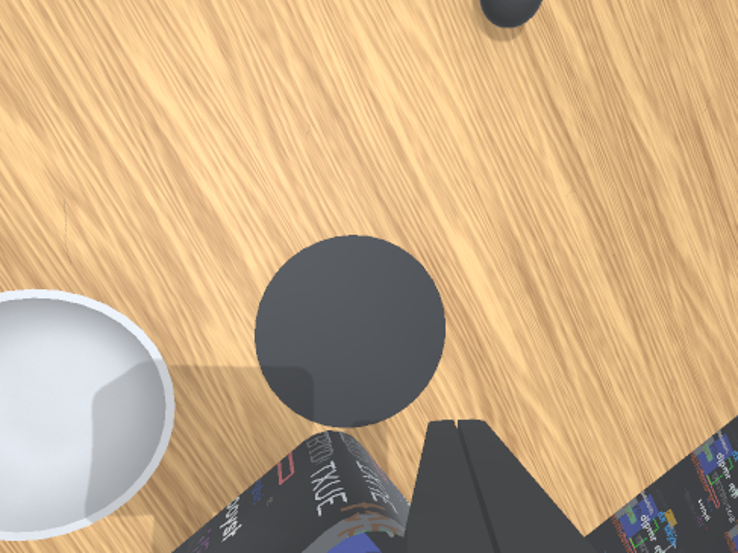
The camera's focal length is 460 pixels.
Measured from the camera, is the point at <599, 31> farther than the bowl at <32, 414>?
Yes.
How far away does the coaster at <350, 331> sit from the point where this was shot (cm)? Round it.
Approx. 21 centimeters.
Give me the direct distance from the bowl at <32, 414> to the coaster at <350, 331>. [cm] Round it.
Approx. 12 centimeters.
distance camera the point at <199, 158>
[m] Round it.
Approx. 0.19 meters.
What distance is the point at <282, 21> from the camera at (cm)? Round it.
Approx. 20 centimeters.
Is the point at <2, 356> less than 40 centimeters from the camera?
Yes.
